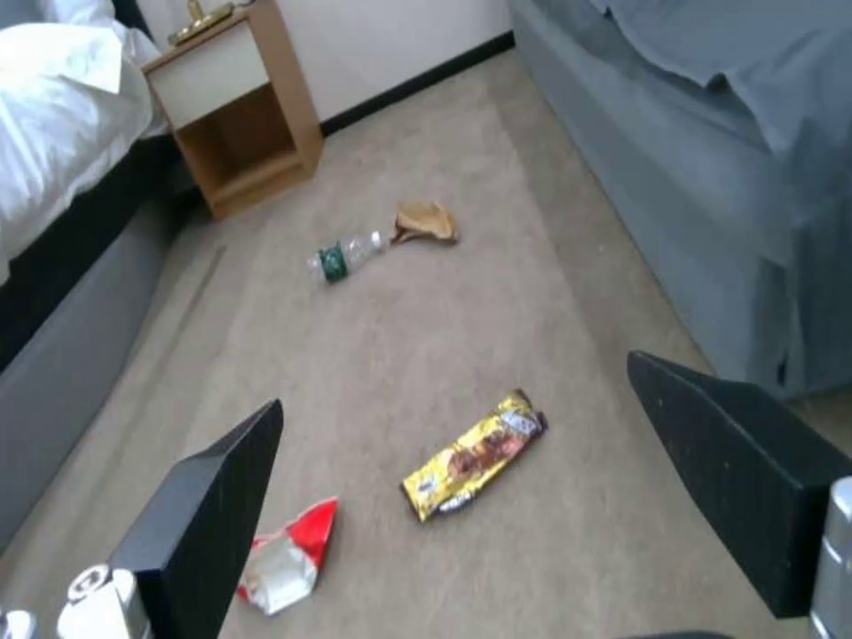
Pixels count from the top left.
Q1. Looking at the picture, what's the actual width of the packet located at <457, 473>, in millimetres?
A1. approx. 66 millimetres

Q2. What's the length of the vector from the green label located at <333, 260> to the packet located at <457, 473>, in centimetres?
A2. approx. 54.8 centimetres

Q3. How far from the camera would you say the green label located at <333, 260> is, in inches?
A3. approx. 39.0 inches

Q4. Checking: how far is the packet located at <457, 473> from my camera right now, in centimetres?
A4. approx. 57.1 centimetres

